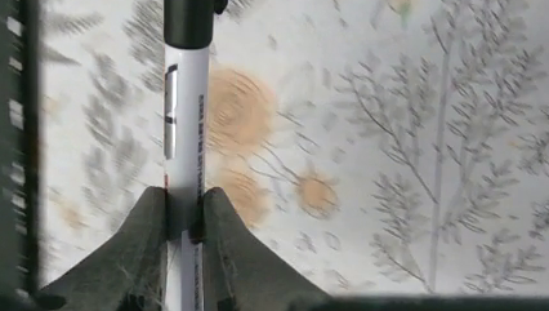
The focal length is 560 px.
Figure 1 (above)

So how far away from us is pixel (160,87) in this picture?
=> 269mm
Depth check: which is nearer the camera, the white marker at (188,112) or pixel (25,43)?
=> the white marker at (188,112)
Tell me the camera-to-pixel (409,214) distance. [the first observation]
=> 251mm
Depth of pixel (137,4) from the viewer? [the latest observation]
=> 264mm
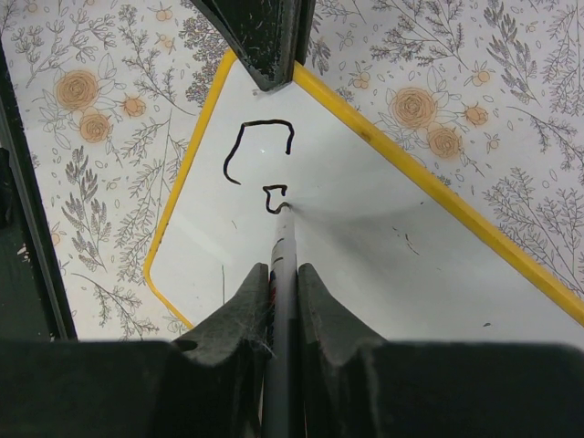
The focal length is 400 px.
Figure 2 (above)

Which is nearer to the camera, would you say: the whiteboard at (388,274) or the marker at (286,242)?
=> the marker
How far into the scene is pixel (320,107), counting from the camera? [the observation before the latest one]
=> 251mm
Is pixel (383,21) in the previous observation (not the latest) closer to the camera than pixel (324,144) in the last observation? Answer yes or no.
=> no
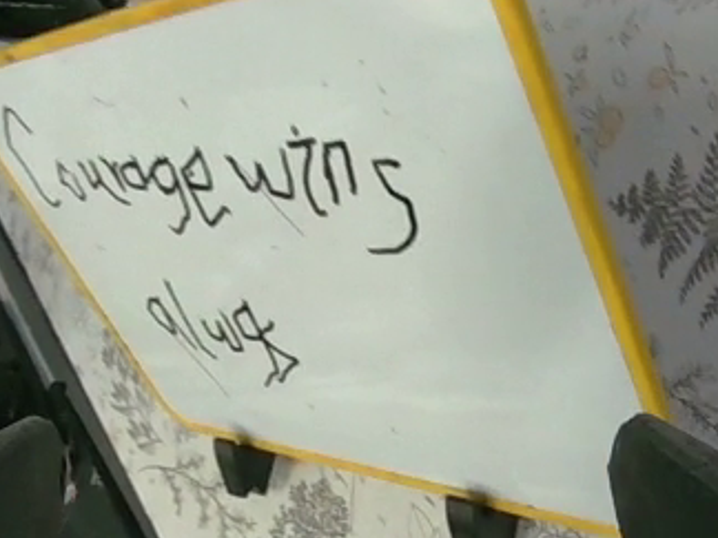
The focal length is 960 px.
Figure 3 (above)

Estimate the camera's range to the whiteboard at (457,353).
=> 310mm
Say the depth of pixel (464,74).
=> 237mm
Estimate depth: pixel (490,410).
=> 319mm
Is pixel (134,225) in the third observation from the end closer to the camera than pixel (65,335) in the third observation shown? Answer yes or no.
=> yes
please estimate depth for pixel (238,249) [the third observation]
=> 356mm
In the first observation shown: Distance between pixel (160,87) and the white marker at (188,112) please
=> 145mm
